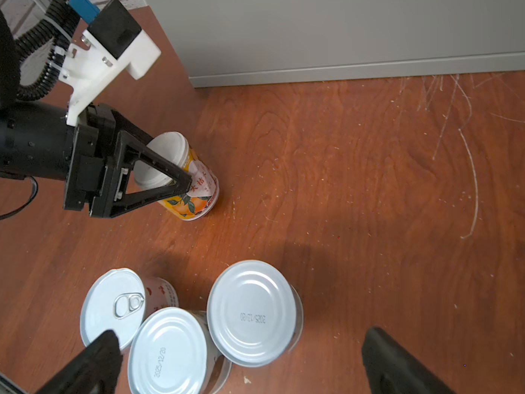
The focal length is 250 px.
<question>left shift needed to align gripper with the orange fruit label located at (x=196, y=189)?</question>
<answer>Yes</answer>
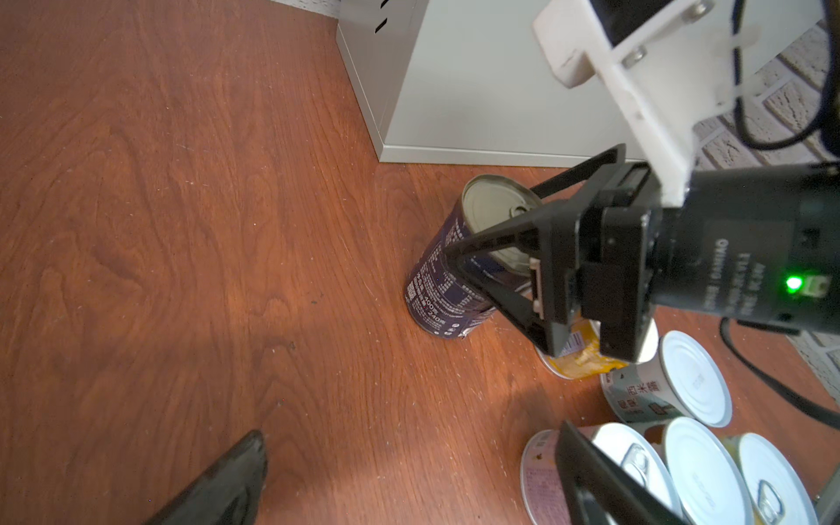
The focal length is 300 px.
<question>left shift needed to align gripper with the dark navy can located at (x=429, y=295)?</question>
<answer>No</answer>
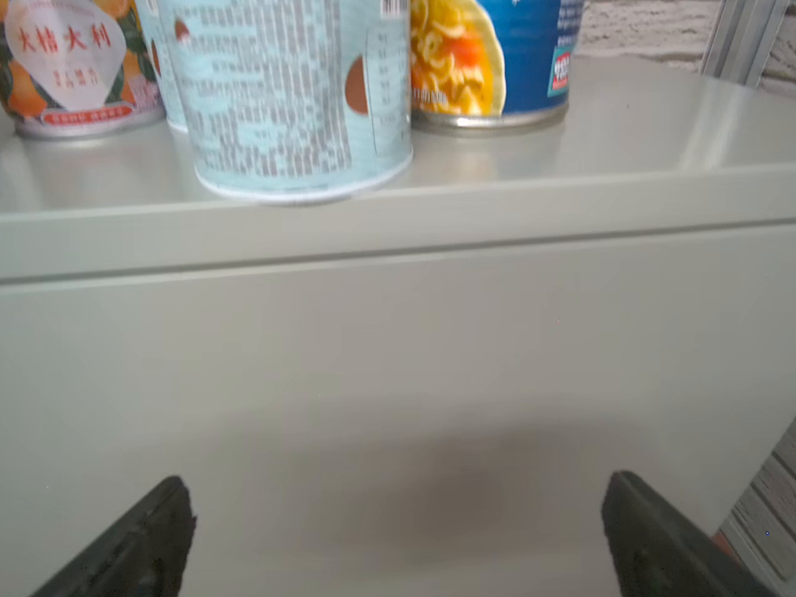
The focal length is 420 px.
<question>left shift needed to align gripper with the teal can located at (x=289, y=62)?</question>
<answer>Yes</answer>
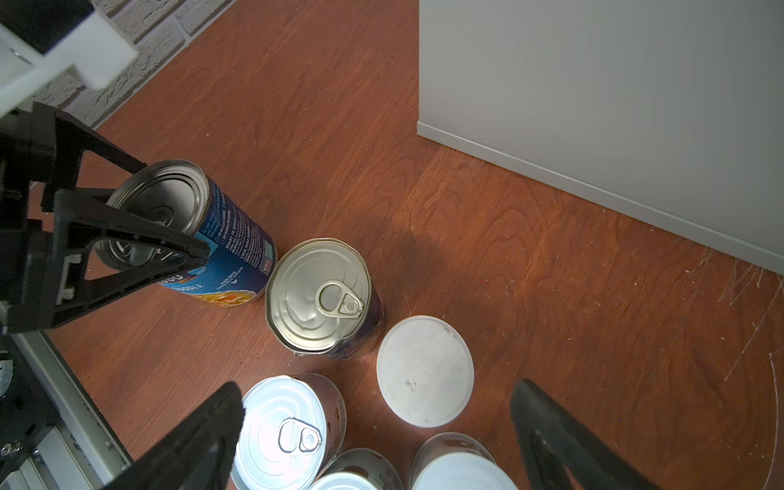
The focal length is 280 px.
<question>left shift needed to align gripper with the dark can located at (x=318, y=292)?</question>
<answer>Yes</answer>
